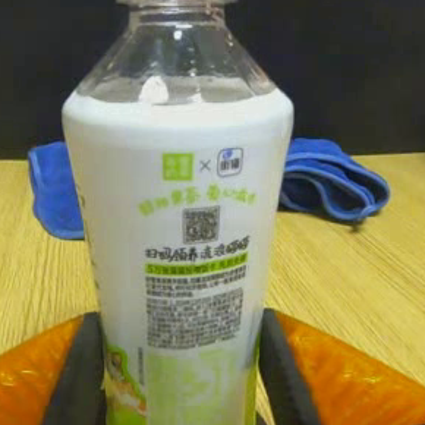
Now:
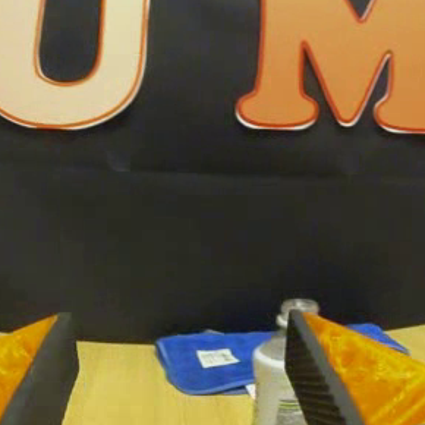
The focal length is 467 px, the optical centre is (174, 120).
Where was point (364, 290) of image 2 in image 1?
[315, 89]
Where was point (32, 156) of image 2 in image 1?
out of view
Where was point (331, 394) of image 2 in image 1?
on the gripper
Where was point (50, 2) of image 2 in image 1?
out of view
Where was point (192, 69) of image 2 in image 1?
out of view
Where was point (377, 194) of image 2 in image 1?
out of view
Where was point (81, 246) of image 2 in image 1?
out of view
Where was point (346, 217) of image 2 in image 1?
out of view
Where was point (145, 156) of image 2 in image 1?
out of view
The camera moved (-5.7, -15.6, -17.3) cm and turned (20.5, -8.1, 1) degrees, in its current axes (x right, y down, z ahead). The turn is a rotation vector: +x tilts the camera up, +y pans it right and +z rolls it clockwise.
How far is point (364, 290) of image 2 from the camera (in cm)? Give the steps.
Same point in image 1: (315, 89)
Lens distortion: too large to triangulate
Depth ≈ 61.3 cm
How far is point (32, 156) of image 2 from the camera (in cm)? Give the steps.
Same point in image 1: out of view, so can't triangulate
Depth ≈ 62.7 cm
